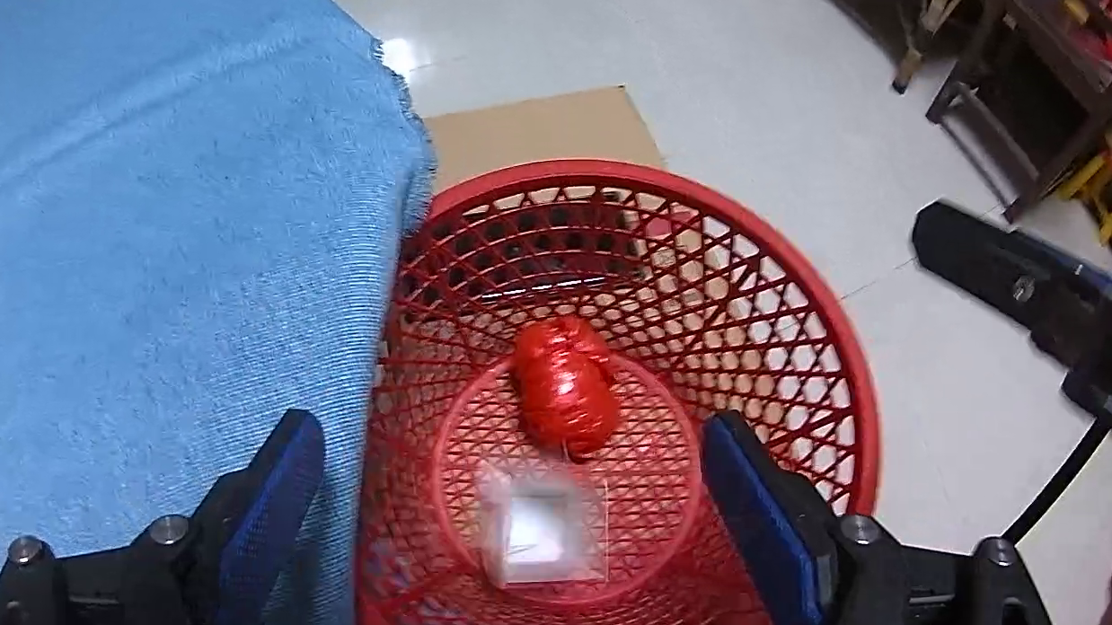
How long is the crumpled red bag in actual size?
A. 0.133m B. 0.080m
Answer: B
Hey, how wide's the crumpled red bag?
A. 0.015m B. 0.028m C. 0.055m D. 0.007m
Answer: C
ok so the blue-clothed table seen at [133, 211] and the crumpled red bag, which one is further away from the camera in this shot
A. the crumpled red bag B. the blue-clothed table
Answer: A
